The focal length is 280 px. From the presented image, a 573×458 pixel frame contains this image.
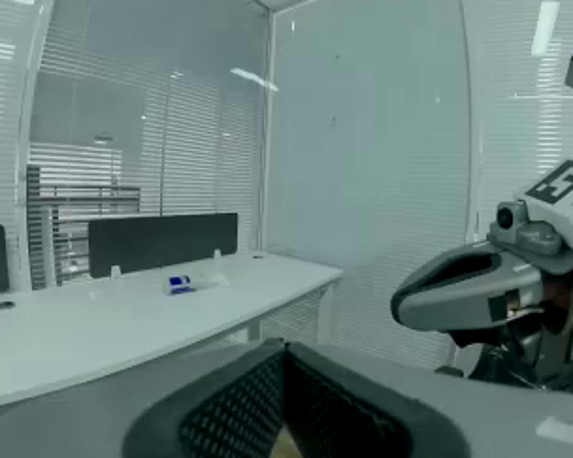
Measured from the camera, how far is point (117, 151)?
104.5 cm

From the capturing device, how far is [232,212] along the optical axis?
5.199 ft

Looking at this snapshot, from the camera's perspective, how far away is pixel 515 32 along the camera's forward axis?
834 mm

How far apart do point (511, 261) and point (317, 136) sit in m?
1.394

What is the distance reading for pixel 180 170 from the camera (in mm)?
1290

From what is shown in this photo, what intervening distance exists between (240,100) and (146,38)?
61.9cm

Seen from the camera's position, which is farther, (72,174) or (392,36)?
(392,36)

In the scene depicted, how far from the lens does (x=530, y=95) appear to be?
2.798ft

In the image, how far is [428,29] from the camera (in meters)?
1.052

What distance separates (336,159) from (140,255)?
1042 millimetres

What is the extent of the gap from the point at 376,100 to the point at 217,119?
81.6cm

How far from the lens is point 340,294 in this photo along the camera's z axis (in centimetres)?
147.1

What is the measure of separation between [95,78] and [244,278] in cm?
103.7

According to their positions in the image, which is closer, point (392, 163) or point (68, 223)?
point (68, 223)

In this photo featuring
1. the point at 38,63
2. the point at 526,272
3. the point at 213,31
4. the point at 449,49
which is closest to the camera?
the point at 526,272

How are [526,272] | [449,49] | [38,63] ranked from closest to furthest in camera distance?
1. [526,272]
2. [38,63]
3. [449,49]

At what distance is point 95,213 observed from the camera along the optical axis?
1.007 meters

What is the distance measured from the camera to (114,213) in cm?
107.0

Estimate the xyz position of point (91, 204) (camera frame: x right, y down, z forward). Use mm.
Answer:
(-770, -87, 991)

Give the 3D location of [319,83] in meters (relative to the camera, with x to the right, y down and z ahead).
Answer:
(0.183, -0.792, 1.431)

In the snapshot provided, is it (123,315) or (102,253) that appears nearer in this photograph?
(123,315)

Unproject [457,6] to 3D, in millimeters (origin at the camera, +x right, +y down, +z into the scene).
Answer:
(781, -992, 955)

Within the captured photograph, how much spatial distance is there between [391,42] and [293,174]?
866mm
